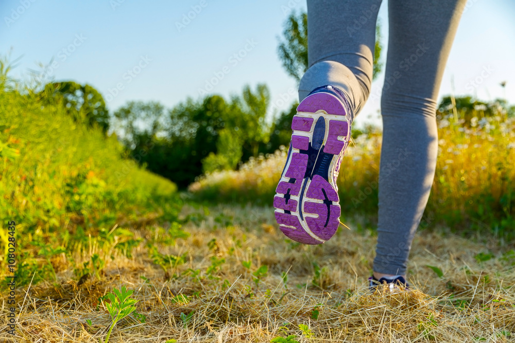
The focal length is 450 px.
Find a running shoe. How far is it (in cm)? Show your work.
Pixel: (313, 167)
Opposite edges: (301, 242), (327, 85)
Size in pixels = √((327 - 301)² + (242 - 85)²) = 159 px
Physical size ≈ 25.5 cm
Depth = focal length · physical size / size in pixels = 450 · 25.5 / 159 = 72.2 cm
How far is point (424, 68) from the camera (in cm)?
88.8
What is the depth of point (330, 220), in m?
0.713
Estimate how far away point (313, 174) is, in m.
0.715
